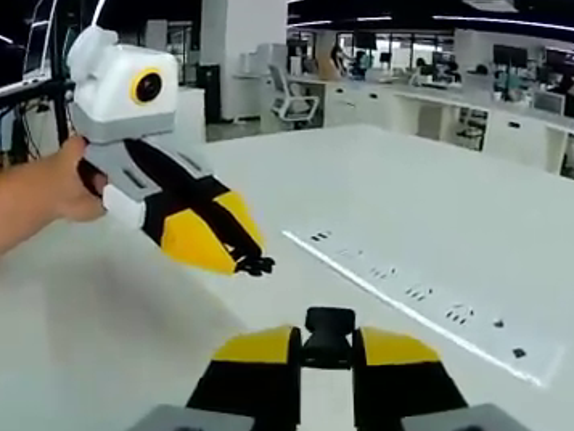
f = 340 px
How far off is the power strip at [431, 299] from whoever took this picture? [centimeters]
approximately 25.8 centimeters

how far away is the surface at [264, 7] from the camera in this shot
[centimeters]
approximately 426.3 centimeters

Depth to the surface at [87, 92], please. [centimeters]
approximately 20.2 centimeters

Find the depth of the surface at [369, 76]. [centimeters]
approximately 352.3 centimeters

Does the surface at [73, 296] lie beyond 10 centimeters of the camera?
yes

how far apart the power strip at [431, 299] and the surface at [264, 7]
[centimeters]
approximately 508.2 centimeters

